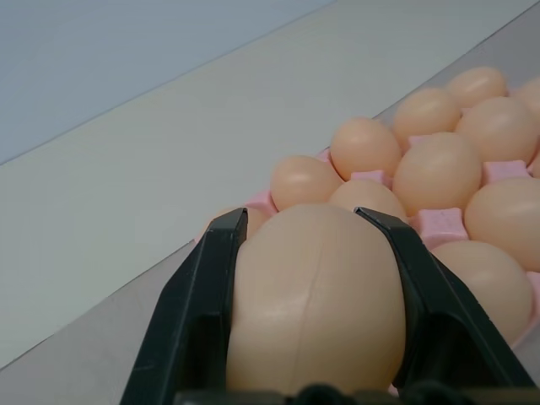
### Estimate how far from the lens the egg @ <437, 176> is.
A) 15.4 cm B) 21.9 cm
A) 15.4 cm

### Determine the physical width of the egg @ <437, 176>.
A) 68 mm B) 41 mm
B) 41 mm

